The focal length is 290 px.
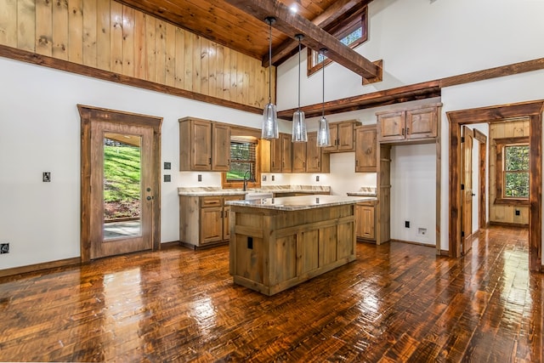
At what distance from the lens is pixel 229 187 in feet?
19.3

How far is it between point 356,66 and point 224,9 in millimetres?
2402

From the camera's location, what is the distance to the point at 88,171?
409cm

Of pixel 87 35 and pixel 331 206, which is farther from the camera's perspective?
pixel 87 35

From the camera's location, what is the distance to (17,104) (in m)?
3.56

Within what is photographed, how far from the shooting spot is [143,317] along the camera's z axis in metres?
2.48

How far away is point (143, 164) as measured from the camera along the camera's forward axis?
4.68 metres

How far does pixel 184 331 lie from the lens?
2.25 meters

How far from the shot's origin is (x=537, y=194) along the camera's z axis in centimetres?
371

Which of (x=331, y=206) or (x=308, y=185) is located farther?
(x=308, y=185)

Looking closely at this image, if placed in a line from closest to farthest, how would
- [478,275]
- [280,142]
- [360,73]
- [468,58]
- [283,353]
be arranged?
1. [283,353]
2. [478,275]
3. [468,58]
4. [360,73]
5. [280,142]

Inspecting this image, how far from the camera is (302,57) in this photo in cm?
654

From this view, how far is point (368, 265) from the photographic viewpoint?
12.9 feet

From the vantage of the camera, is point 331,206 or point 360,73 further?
point 360,73

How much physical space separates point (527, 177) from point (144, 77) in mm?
8395

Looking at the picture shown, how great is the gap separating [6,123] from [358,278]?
4.57m

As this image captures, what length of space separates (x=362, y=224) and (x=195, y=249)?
3.02 metres

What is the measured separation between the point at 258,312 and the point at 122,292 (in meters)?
1.48

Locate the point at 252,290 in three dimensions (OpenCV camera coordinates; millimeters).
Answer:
(-210, 1145, 3080)

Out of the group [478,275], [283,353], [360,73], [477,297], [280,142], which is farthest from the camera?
[280,142]

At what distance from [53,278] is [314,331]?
3104 mm

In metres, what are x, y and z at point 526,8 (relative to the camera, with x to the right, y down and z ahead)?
(3.26, -2.22, 3.75)

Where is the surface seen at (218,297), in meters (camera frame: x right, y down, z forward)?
(-0.52, 1.15, 2.88)
